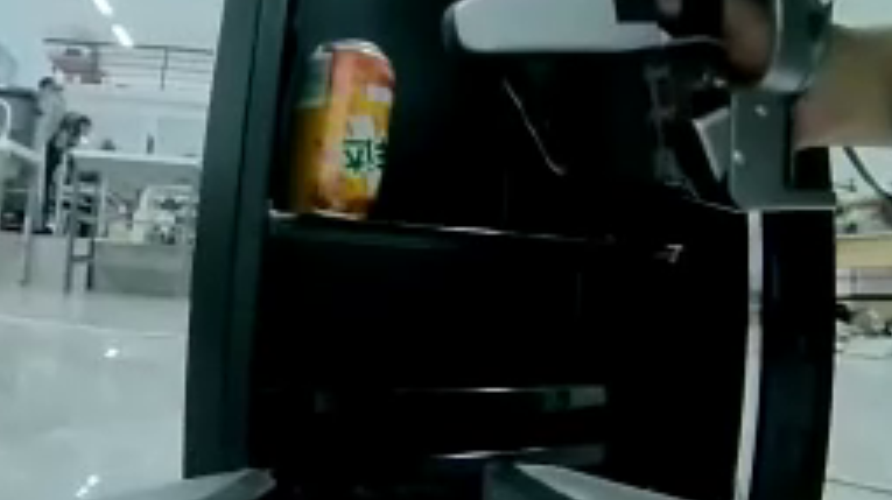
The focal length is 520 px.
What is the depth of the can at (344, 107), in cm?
33.0
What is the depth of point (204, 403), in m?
0.257
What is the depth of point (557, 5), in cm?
18.5
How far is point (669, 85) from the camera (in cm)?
21.6
